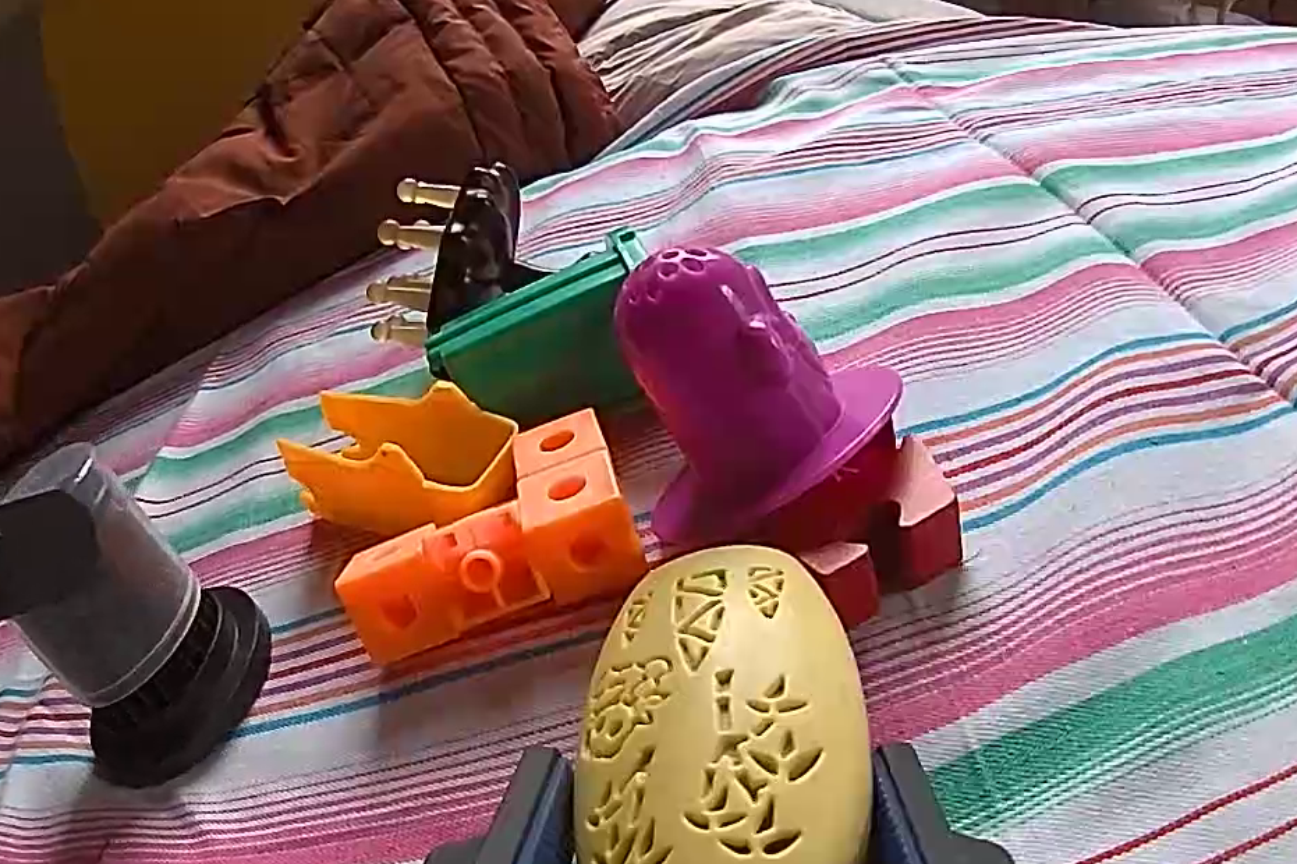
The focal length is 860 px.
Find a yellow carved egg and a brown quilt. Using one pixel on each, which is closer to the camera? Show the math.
Yellow carved egg: pixel (722, 797), depth ≈ 9.9 cm
Brown quilt: pixel (443, 62), depth ≈ 36.4 cm
Depths: 9.9 < 36.4
Closer to the camera: yellow carved egg
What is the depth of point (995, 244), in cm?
22.7
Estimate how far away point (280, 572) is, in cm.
20.2
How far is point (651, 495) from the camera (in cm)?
18.7
